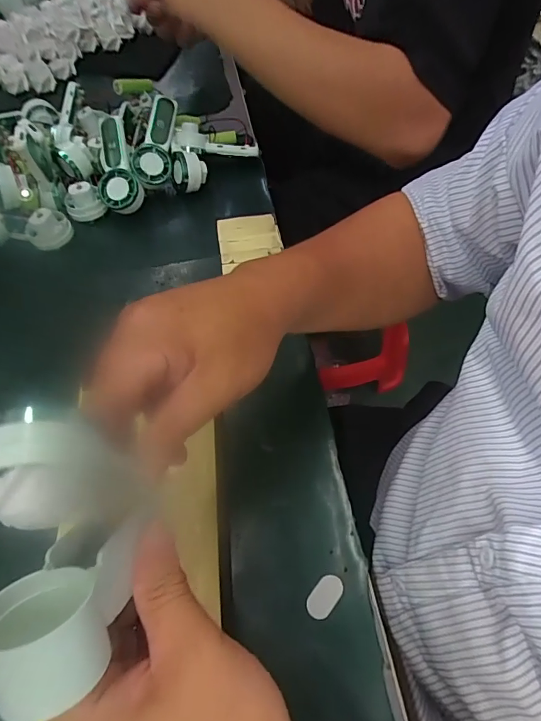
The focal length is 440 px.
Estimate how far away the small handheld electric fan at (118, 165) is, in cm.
44.1
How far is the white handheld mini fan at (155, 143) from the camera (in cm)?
45.2
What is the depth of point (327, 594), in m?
0.265
